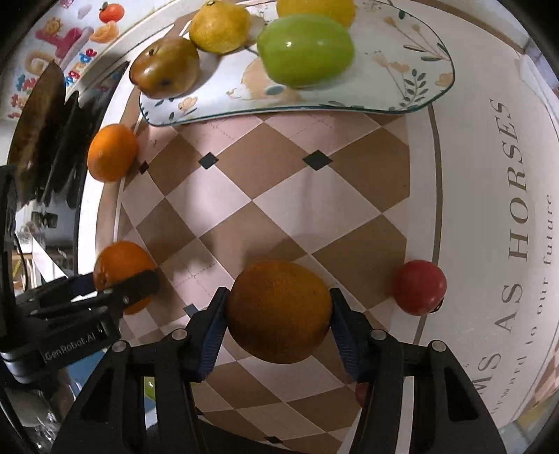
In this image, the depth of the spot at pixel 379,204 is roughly 0.121 metres.
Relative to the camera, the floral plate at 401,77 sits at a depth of 0.105 metres.
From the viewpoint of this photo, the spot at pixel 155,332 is 0.171 metres away.
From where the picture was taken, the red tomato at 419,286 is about 0.093 metres away.
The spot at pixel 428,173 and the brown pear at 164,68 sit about 0.205 metres from each other.
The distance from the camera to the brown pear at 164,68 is 0.110 metres.
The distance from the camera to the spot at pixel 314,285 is 0.094 metres.
